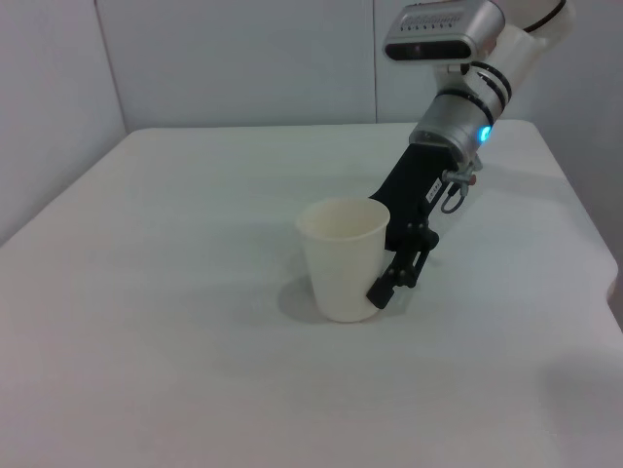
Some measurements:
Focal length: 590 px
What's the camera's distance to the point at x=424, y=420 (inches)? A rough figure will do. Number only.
15
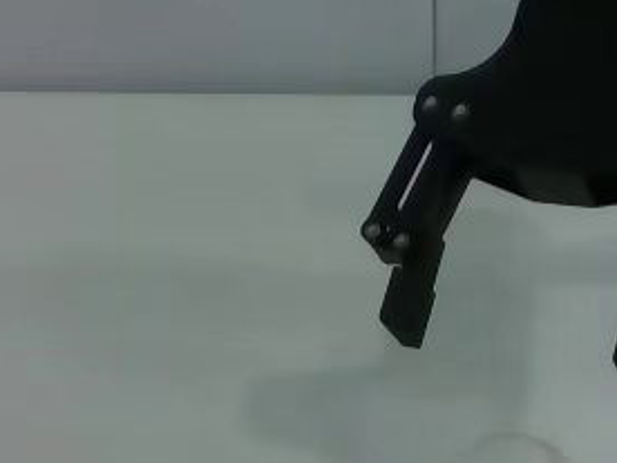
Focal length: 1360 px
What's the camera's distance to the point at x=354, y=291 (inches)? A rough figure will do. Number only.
25
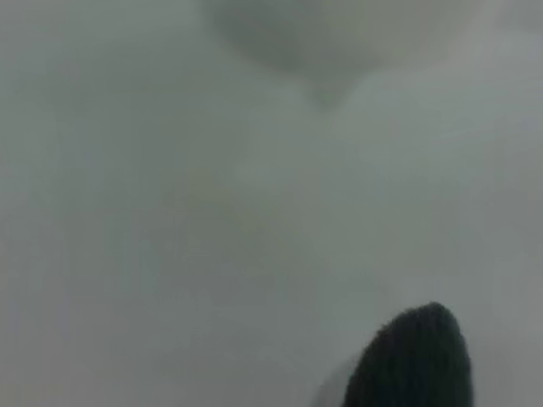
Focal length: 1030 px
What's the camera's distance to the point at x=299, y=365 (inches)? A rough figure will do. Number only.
10
